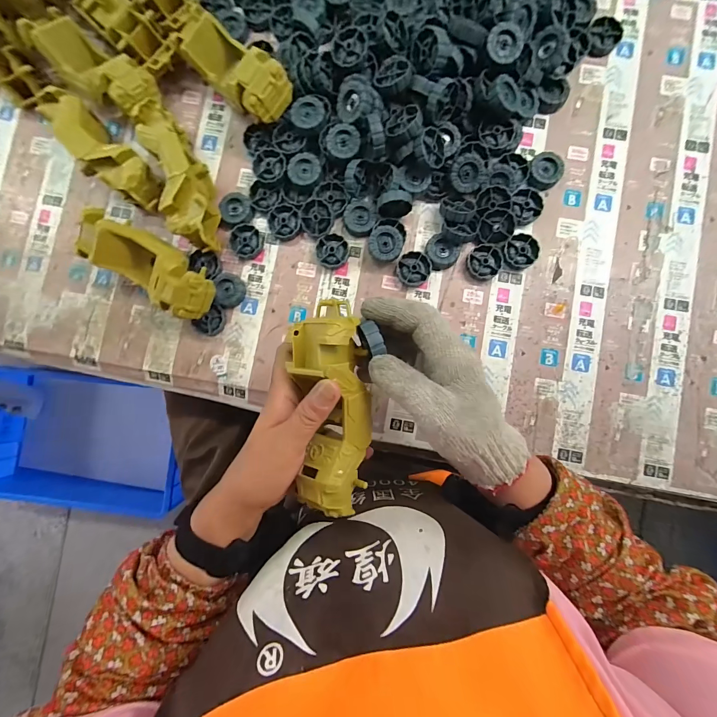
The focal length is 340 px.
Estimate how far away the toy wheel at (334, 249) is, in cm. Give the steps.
Opposite edges: (332, 233), (332, 270)
Physical size ≈ 4.3 cm
Apparent size = 270 - 233 = 37 px
Depth = focal length × physical size / apparent size = 340 × 4.3 / 37 = 39.5 cm
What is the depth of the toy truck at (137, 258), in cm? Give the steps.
Opposite edges: (81, 218), (212, 304)
Physical size ≈ 17.7 cm
Apparent size = √((212 - 81)² + (304 - 218)²) = 157 px
Depth = focal length × physical size / apparent size = 340 × 17.7 / 157 = 38.3 cm
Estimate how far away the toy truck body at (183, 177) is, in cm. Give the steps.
Opposite edges: (163, 119), (202, 249)
Physical size ≈ 15.5 cm
Apparent size = √((202 - 163)² + (249 - 119)²) = 136 px
Depth = focal length × physical size / apparent size = 340 × 15.5 / 136 = 38.8 cm
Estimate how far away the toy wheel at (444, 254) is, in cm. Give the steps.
Opposite edges: (452, 241), (433, 270)
Physical size ≈ 4.0 cm
Apparent size = √((452 - 433)² + (270 - 241)²) = 35 px
Depth = focal length × physical size / apparent size = 340 × 4.0 / 35 = 38.9 cm
